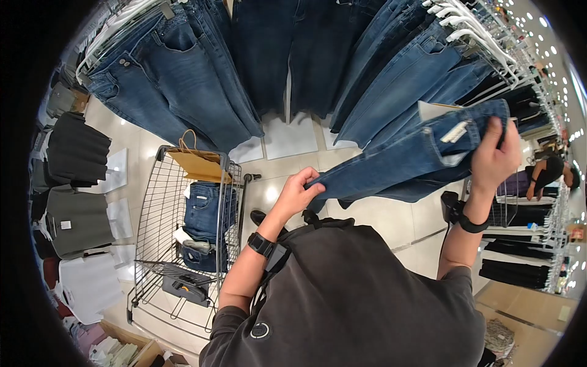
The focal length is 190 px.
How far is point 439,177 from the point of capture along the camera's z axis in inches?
12.71

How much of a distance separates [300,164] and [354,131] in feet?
1.941

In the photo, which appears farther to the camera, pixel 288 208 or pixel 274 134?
pixel 274 134

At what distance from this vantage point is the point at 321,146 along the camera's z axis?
152.5cm

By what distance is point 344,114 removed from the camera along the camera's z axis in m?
0.956

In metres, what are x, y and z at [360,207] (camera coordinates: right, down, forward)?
(0.378, 0.148, 1.533)

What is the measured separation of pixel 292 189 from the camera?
382 millimetres

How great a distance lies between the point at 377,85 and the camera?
59.2cm

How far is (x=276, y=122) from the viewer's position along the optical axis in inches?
56.62

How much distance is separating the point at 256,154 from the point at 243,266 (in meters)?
1.191

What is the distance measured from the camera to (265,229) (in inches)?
14.80

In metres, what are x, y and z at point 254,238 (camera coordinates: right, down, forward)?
(-0.127, 0.102, 0.373)

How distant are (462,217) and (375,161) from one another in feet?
0.632

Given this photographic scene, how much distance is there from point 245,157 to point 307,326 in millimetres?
1378

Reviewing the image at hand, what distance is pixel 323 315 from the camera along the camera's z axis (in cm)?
19.2

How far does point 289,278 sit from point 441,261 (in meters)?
0.345

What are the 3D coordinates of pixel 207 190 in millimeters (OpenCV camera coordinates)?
(-510, 2, 792)

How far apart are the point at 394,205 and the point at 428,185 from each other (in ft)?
4.318

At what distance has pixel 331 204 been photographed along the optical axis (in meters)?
1.483
